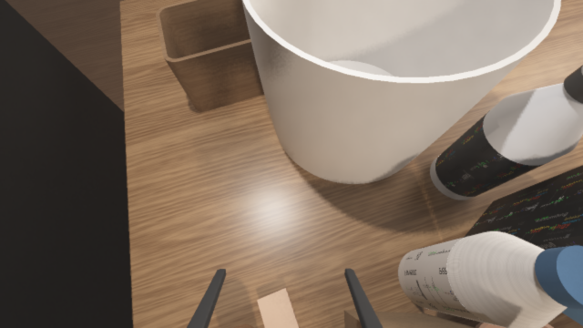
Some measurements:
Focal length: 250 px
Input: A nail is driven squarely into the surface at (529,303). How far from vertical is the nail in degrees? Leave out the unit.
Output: 63
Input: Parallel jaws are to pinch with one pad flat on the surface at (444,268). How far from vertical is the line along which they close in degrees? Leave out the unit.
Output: 90
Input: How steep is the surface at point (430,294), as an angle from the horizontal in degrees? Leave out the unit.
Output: 90
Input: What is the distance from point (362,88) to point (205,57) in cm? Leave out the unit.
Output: 22.7
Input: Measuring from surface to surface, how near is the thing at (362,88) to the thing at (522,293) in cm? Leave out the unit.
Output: 8.6
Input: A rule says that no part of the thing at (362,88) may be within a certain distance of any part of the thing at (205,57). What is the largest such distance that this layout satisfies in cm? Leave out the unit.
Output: 1.3
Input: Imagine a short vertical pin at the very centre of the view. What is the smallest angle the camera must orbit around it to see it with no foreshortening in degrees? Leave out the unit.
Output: 66
